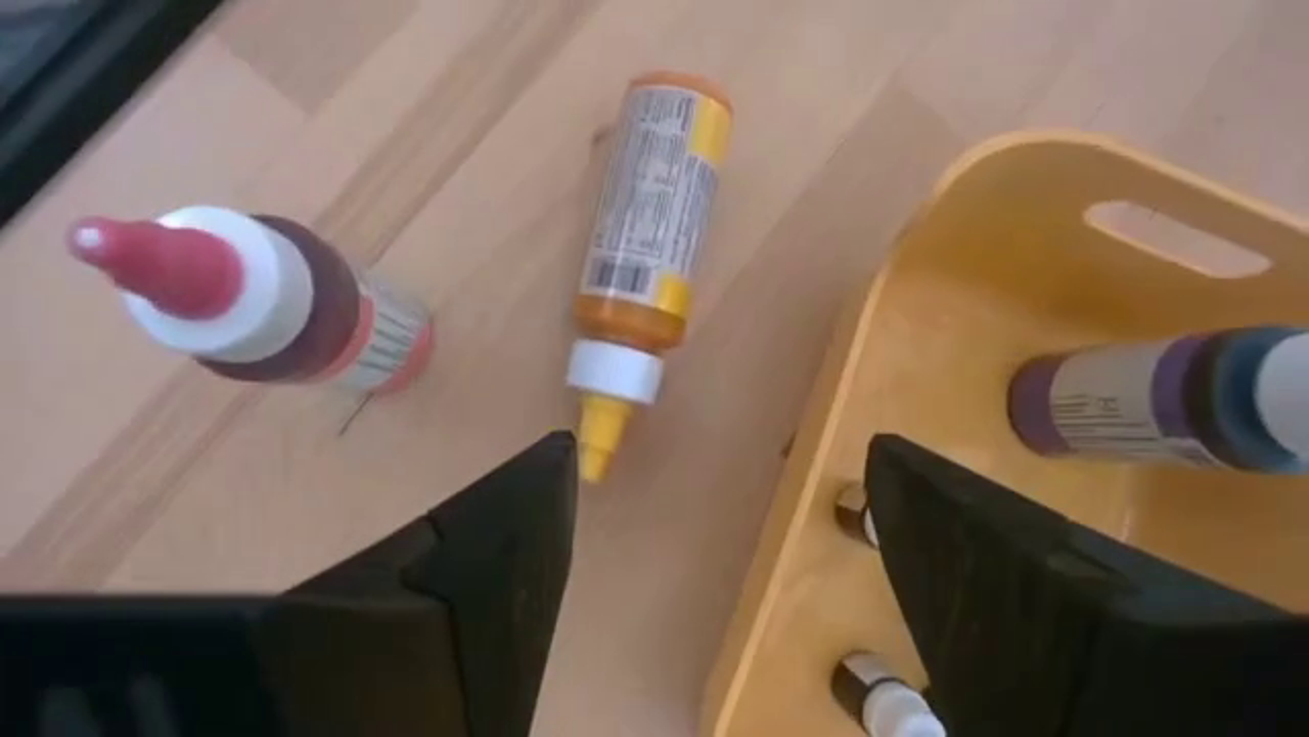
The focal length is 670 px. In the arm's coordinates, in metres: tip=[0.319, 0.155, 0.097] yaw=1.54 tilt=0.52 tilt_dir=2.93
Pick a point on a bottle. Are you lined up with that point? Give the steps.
Bottle: pixel (669, 142)
Going straight down, the gripper lands at: (651, 474)
Gap right in the picture ≈ 0.001 m
Gap up in the picture ≈ 0.095 m
Picture right, in the arm's axes = (cos(yaw), sin(yaw)) = (cos(1.54), sin(1.54)) = (0.031, 1.000)
Picture up, in the arm's axes = (-sin(yaw), cos(yaw)) = (-1.000, 0.031)
Move = gap right * picture right + gap up * picture up = 0.001 * (0.031, 1.000) + 0.095 * (-1.000, 0.031) = (-0.095, 0.004) m
New position = tip + move = (0.319, 0.155) + (-0.095, 0.004) = (0.224, 0.159) m
Length of the move = sqrt((-0.095)^2 + 0.004^2) = 0.095 m
Lined up (within 0.02 m)? 0.095 >= 0.02, so no
